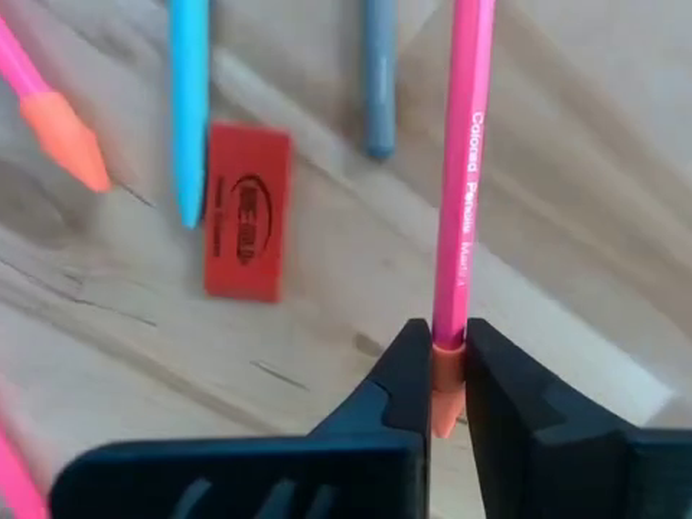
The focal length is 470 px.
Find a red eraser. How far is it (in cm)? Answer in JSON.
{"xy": [248, 150], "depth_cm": 12.4}
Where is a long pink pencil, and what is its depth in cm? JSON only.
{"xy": [460, 251], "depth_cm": 9.4}
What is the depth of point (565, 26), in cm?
12.7
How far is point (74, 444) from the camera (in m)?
0.15
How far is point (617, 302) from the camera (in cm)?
15.3
